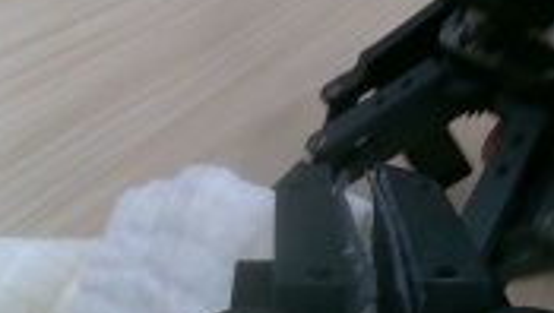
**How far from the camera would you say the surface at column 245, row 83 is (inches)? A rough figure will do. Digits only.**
13

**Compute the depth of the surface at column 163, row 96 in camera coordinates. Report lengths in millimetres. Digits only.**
304

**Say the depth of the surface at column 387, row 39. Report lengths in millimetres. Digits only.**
231

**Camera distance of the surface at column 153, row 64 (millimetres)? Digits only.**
318

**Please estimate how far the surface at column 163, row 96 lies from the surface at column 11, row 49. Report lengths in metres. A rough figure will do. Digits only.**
0.07

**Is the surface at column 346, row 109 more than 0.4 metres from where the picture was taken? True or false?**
false

